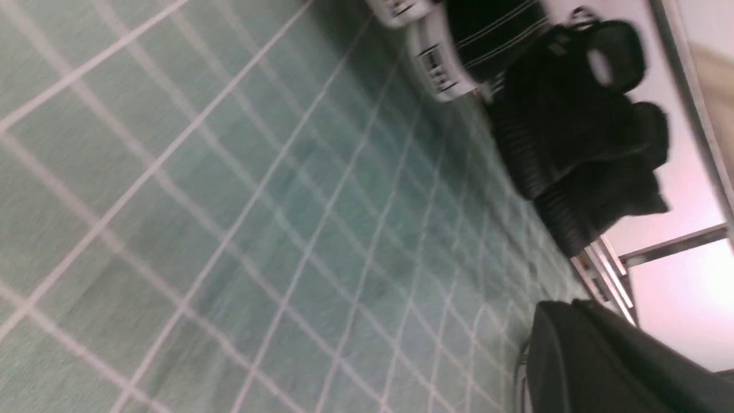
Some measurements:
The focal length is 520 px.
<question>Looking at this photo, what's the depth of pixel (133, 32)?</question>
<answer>Approximately 0.272 metres</answer>
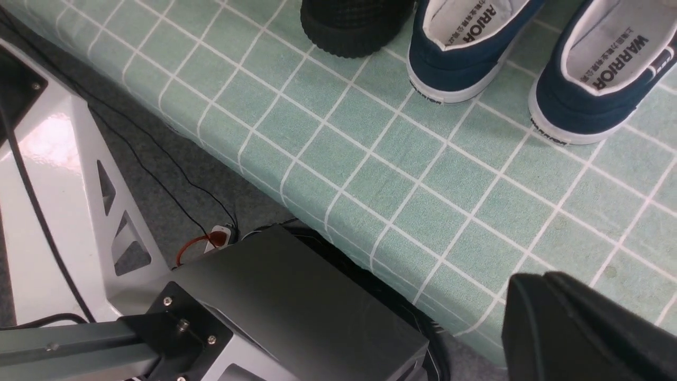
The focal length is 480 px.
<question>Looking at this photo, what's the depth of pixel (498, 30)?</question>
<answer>Approximately 0.322 metres</answer>
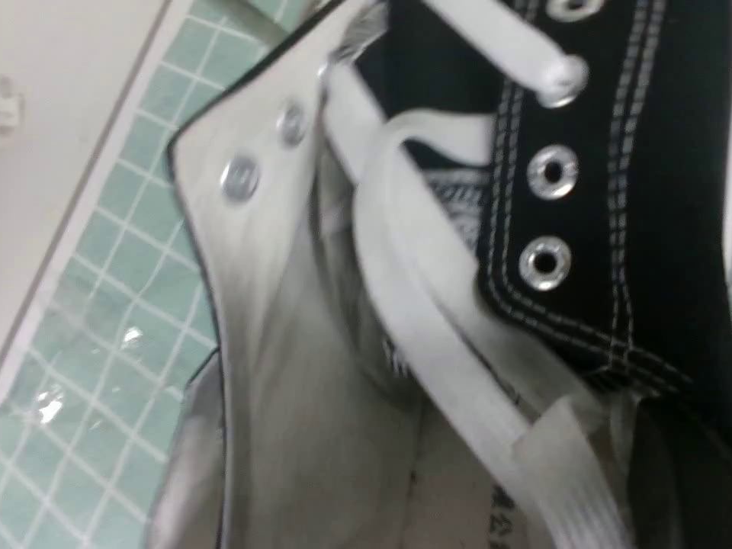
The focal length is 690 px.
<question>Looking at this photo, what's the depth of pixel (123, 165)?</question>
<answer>Approximately 0.561 metres</answer>
